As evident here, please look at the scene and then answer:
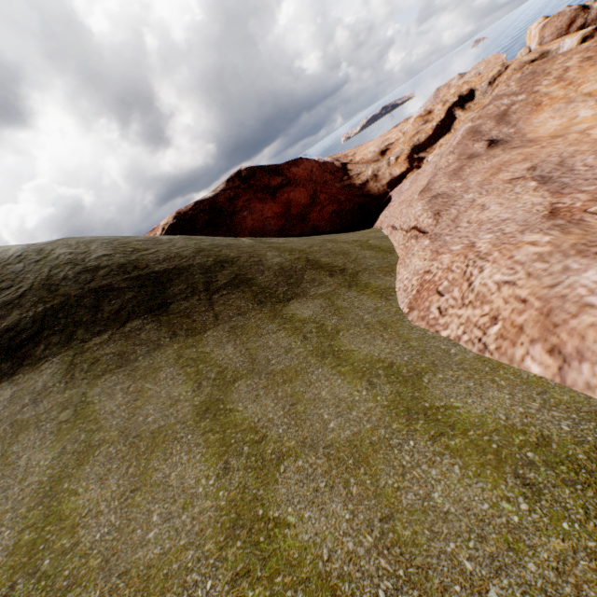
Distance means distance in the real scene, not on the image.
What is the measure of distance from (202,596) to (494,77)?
5032 cm

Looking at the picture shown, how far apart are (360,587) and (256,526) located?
152cm

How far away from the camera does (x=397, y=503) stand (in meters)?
3.74

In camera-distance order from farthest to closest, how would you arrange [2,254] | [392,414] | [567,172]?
[2,254] → [567,172] → [392,414]

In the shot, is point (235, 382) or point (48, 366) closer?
point (235, 382)

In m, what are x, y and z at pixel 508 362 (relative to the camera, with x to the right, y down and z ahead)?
(3.90, 1.19, 5.54)

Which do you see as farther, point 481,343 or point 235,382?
point 235,382

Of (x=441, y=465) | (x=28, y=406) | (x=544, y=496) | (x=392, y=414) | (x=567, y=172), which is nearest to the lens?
(x=544, y=496)

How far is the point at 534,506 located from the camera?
3219 millimetres

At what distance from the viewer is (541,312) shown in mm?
5465

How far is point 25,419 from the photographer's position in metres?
8.06

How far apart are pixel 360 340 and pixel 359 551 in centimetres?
508

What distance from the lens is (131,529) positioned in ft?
15.0

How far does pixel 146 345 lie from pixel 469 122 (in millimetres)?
23809

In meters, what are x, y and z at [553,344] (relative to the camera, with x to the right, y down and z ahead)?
(4.28, 0.78, 5.01)

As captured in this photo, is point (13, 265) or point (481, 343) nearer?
point (481, 343)

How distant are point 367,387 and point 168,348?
21.9ft

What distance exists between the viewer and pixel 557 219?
712 cm

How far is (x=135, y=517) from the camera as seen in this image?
4738mm

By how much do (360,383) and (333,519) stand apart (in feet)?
9.44

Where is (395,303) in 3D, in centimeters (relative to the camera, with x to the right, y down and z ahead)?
(310, 16, 949)

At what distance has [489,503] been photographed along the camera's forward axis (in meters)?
3.41

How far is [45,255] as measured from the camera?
14266 millimetres
